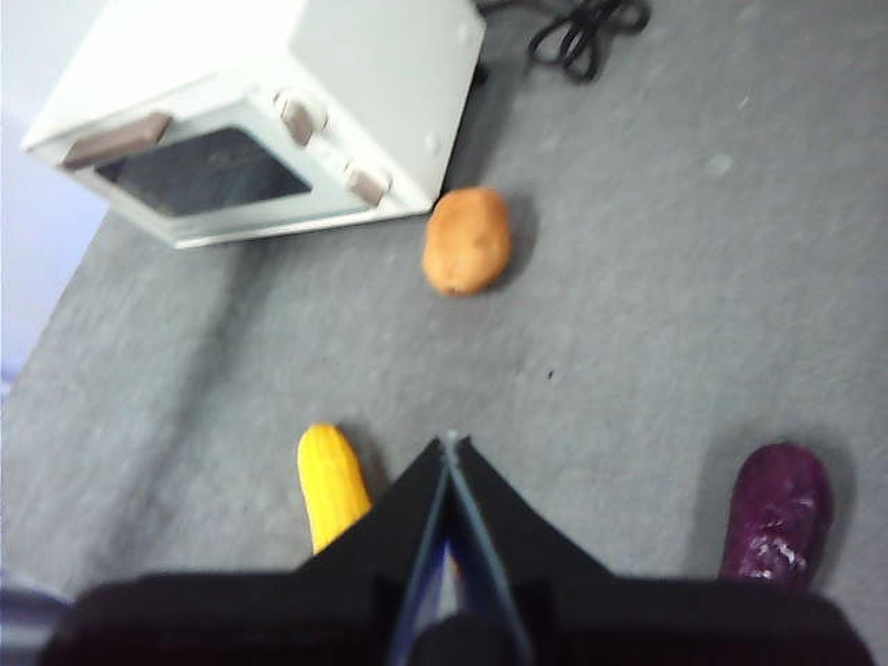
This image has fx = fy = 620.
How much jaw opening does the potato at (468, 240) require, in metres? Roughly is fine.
~0.06 m
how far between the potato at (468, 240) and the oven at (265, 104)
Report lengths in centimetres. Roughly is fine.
~17 cm
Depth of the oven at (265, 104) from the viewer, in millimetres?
~434 mm
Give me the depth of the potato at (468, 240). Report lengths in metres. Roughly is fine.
~0.44 m
